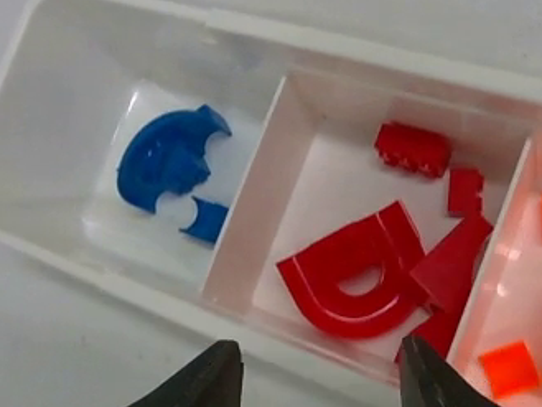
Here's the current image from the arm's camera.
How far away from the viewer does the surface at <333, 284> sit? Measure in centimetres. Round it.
22 centimetres
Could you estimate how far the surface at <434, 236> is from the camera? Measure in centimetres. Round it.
23 centimetres
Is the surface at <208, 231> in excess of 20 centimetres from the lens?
yes
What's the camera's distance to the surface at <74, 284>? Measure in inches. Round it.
12 inches
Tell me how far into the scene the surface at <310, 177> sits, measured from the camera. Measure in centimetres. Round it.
26 centimetres
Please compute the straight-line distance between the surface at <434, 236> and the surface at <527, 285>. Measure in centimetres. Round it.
4 centimetres
